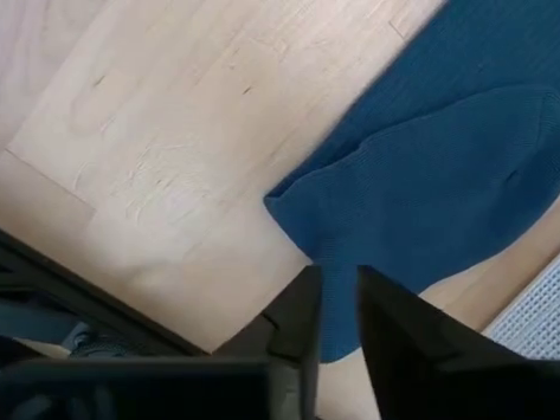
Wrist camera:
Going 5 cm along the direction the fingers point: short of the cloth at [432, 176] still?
yes
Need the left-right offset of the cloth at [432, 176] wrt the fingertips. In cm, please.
5.6 right
